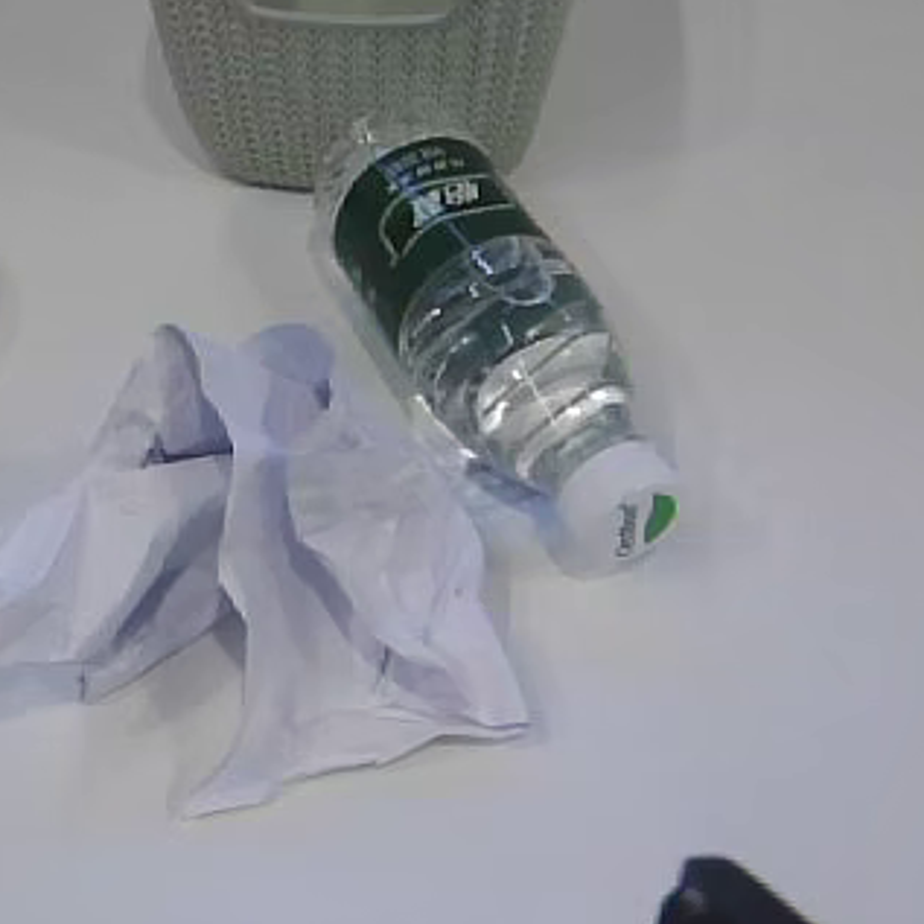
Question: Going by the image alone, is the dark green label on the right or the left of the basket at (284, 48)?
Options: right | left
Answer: right

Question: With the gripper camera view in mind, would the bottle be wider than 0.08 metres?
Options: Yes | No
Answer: No

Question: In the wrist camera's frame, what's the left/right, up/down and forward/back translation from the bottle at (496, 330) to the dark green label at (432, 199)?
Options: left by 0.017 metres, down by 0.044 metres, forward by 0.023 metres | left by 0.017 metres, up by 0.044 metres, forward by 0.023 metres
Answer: left by 0.017 metres, up by 0.044 metres, forward by 0.023 metres

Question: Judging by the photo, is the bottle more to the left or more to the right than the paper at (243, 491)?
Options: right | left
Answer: right

